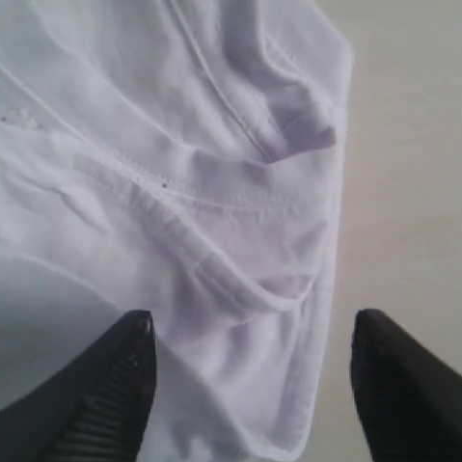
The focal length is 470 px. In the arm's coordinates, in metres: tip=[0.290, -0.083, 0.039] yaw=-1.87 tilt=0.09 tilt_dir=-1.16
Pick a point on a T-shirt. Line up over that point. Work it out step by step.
T-shirt: at (184, 211)
Going straight down, the gripper lands at: (245, 272)
Error right in the picture ≈ -0.021 m
Error up in the picture ≈ 0.020 m
Picture right, in the arm's axes = (cos(yaw), sin(yaw)) = (cos(-1.87), sin(-1.87)) = (-0.295, -0.956)
Picture up, in the arm's axes = (-sin(yaw), cos(yaw)) = (0.956, -0.295)
Move = error right · picture right + error up · picture up = -0.021 · (-0.295, -0.956) + 0.020 · (0.956, -0.295) = (0.025, 0.014) m
New position = tip + move = (0.290, -0.083) + (0.025, 0.014) = (0.315, -0.069) m
Distance to move = √(0.025² + 0.014²) = 0.029 m
Already lined up (within 0.02 m)? 0.029 ≥ 0.02, so no
